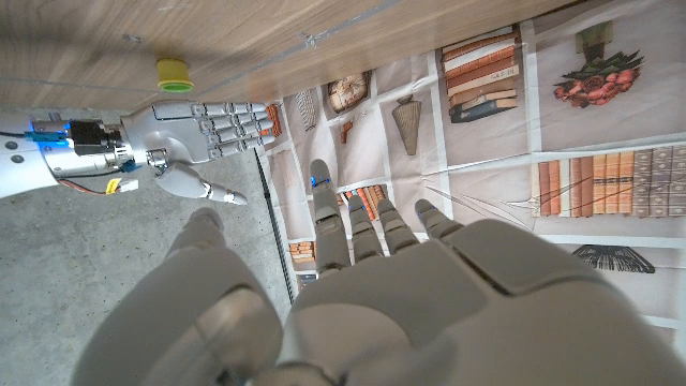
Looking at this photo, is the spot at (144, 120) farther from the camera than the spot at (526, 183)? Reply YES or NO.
NO
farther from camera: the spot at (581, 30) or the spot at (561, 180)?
spot at (561, 180)
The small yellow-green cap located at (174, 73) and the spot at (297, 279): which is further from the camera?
spot at (297, 279)
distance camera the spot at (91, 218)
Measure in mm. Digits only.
640
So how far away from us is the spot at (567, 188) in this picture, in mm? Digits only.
447
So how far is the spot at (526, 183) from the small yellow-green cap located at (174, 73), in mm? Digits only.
692
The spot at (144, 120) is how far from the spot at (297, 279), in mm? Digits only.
867
